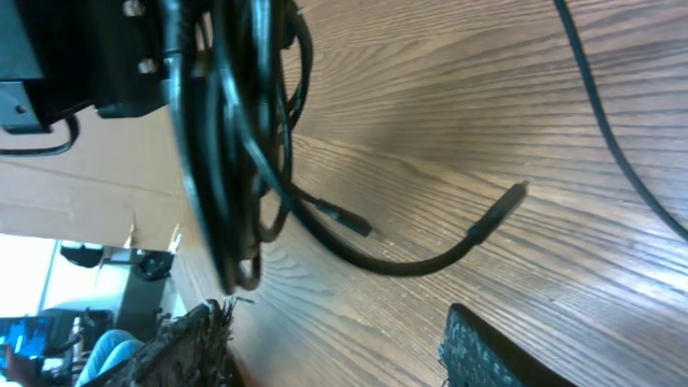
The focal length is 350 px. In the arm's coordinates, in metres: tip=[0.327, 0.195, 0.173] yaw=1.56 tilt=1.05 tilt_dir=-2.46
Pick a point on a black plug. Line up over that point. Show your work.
Black plug: at (510, 200)
Where the gripper would land: (566, 311)
Gap right in the picture ≈ -0.025 m
Gap up in the picture ≈ 0.076 m
Picture right, in the arm's axes = (cos(yaw), sin(yaw)) = (cos(1.56), sin(1.56)) = (0.011, 1.000)
Picture up, in the arm's axes = (-sin(yaw), cos(yaw)) = (-1.000, 0.011)
Move = gap right × picture right + gap up × picture up = -0.025 × (0.011, 1.000) + 0.076 × (-1.000, 0.011) = (-0.076, -0.024) m
Target = tip + move = (0.327, 0.195) + (-0.076, -0.024) = (0.251, 0.171) m
Distance to move = √((-0.076)² + (-0.024)²) = 0.080 m
Lined up before the move (within 0.02 m)? 0.080 ≥ 0.02, so no
